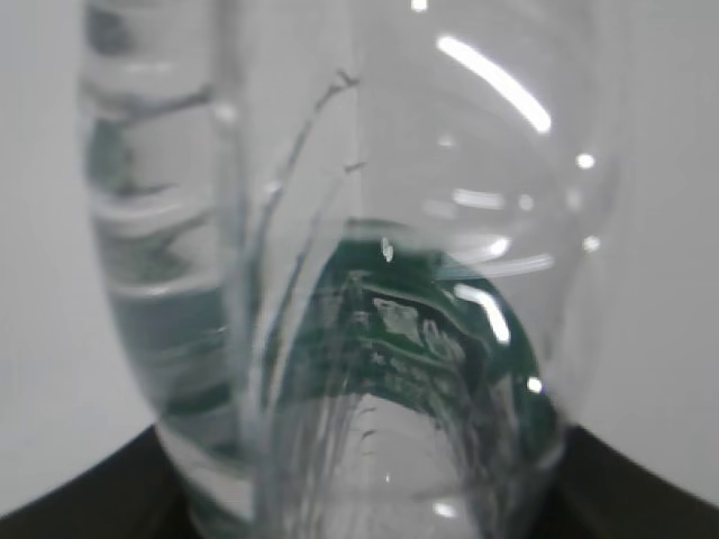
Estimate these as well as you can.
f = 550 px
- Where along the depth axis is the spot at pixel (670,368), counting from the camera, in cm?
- The spot at pixel (670,368) sits about 28.4 cm away.
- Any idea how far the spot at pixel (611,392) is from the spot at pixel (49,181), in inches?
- Close to 11.9 in.
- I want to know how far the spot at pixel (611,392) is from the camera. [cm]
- The depth is 28.4 cm.
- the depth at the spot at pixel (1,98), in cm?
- Approximately 24.1 cm.
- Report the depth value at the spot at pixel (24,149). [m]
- Its depth is about 0.257 m.
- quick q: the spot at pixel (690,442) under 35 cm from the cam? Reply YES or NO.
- YES.
